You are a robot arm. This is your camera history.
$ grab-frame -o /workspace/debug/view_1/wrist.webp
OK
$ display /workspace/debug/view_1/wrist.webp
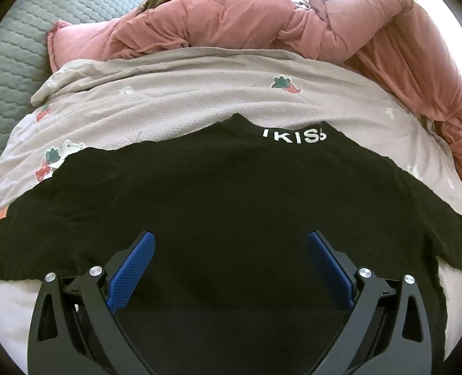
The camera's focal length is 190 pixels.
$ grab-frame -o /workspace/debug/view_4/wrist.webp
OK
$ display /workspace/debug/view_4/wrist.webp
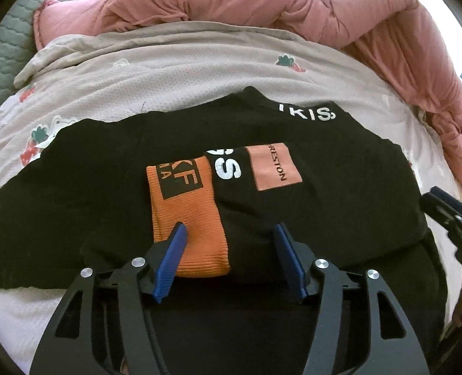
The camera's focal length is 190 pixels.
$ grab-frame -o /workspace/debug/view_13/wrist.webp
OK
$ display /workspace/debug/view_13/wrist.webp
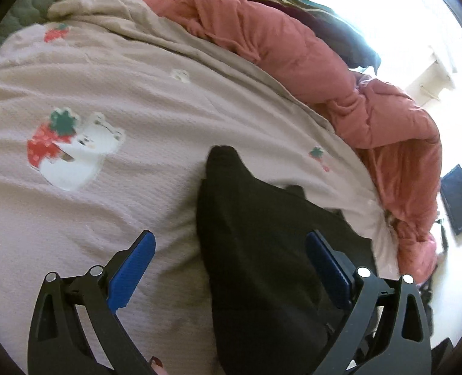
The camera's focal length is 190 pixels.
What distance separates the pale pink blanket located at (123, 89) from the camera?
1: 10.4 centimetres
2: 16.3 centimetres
2: 16.3 centimetres
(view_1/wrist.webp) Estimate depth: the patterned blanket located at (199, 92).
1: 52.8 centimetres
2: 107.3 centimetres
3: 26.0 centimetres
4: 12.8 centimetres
3: 26.0 centimetres
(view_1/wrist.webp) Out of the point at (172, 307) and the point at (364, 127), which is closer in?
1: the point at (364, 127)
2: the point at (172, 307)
2: the point at (172, 307)
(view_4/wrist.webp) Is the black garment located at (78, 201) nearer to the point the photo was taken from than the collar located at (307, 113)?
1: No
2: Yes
2: Yes
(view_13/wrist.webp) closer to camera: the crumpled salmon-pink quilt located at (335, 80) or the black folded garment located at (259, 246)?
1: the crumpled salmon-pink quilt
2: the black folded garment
2: the black folded garment
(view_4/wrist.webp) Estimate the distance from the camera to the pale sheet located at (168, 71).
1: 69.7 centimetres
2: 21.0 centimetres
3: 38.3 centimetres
2: 21.0 centimetres
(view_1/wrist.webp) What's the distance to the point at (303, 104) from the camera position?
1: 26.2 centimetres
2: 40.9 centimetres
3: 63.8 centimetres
1: 26.2 centimetres
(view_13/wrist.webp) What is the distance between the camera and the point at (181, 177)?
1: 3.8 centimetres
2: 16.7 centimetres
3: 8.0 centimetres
2: 16.7 centimetres
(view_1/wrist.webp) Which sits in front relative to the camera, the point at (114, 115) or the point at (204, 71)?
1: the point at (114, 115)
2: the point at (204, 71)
1: the point at (114, 115)
